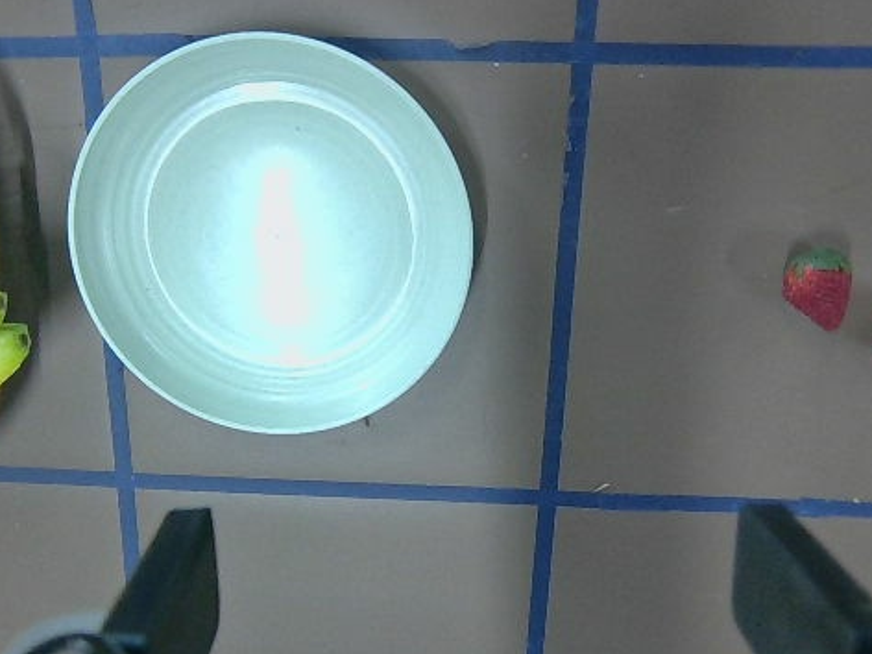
How much is the width of the plate?
around 19.6 centimeters
Depth of the small red strawberry near (817, 278) from the viewer?
around 41.0 centimeters
From where this photo was taken, how far away is the plate?
around 43.4 centimeters
